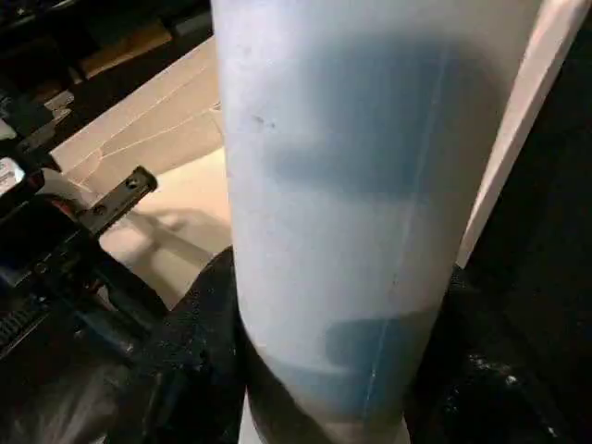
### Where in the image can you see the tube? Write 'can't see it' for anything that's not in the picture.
x=371, y=184

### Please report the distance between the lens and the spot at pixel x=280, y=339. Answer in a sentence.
From the viewpoint of this photo, the spot at pixel x=280, y=339 is 6.8 centimetres away.

